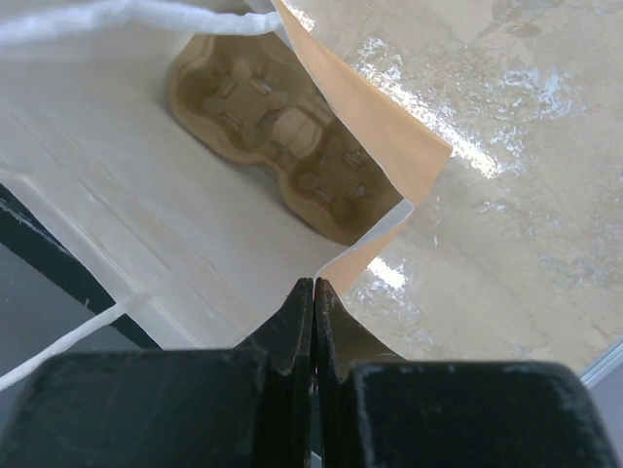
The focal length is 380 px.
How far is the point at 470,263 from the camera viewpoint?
0.396 m

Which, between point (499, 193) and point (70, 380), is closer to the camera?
point (70, 380)

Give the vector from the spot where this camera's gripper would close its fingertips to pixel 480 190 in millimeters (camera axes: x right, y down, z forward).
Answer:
(161, -67, 228)

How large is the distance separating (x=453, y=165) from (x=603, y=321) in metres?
0.225

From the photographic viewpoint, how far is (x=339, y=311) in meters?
0.106

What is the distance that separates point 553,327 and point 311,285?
0.370 metres

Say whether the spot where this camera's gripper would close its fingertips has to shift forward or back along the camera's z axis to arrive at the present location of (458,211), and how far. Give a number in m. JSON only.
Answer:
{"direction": "forward", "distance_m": 0.236}

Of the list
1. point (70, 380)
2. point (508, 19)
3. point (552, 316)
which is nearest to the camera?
point (70, 380)

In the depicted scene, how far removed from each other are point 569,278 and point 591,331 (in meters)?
0.064

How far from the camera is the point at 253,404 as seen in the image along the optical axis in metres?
0.033

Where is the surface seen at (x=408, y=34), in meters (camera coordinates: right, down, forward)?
(0.083, -0.191, 0.354)

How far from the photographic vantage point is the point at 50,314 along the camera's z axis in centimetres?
49.4

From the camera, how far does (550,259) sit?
0.383 meters

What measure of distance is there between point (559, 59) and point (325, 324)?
1.219 ft

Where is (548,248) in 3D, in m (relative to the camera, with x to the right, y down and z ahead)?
(0.230, 0.008, 0.380)

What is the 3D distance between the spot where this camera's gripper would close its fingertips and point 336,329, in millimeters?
57

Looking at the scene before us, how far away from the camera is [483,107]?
35.9 centimetres

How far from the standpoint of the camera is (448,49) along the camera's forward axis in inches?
13.84

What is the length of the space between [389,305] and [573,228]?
198 millimetres

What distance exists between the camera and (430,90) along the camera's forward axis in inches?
14.26

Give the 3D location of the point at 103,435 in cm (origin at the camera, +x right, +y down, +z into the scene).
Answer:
(-1.7, 1.5, 3.0)

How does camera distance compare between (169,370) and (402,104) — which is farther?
(402,104)

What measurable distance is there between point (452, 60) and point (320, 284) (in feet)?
1.018

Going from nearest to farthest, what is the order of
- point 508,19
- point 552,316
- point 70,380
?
1. point 70,380
2. point 508,19
3. point 552,316

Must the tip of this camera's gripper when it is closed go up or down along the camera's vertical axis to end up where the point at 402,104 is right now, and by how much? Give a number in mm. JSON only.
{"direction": "up", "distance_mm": 148}

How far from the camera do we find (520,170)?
1.204 ft
